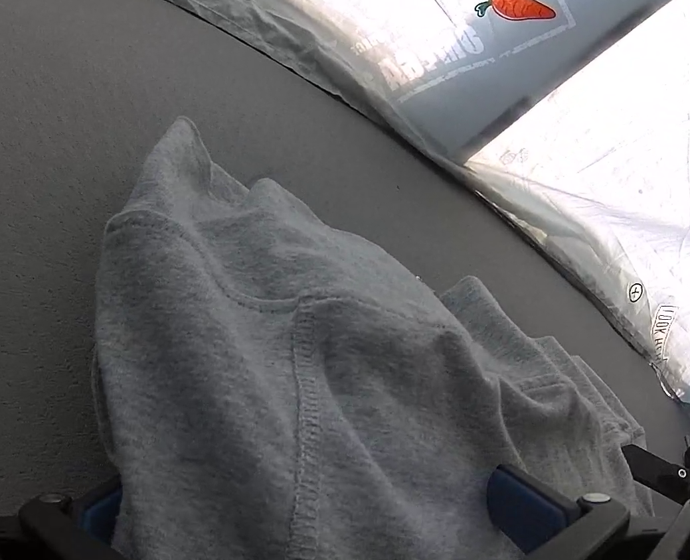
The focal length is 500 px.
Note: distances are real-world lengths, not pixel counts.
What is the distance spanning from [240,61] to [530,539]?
1.130ft

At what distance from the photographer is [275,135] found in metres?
0.305

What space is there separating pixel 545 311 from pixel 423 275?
0.617 feet

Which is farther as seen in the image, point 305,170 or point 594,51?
point 594,51

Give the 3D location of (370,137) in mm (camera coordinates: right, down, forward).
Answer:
(22, -118, 395)

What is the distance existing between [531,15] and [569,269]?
30.6 centimetres

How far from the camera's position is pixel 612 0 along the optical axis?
12.69 inches

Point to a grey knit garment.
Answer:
(273, 348)

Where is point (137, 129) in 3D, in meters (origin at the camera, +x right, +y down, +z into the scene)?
(-0.103, -0.079, 0.228)

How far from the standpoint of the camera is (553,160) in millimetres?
451

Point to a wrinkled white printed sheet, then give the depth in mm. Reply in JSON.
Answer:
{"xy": [657, 215], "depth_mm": 485}

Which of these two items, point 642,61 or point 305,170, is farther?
point 642,61

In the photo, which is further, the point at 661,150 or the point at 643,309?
the point at 643,309

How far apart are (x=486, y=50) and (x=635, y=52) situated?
13.9 cm

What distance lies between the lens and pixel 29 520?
7.2 cm

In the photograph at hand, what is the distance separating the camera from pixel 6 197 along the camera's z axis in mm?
159

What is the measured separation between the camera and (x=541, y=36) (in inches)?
14.21

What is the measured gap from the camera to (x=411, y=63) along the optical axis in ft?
1.343

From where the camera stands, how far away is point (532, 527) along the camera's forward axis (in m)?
0.105
